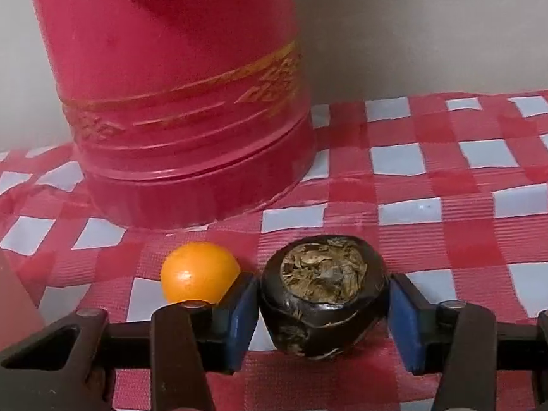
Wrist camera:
Looking at the gripper camera image, is the dark fruit at 322,286 narrower than 1.6 centimeters? Write 1 for yes and 0 for no.
0
On the image's horizontal axis, does the small orange at 202,271 fall left or right of the dark fruit at 322,286?
left
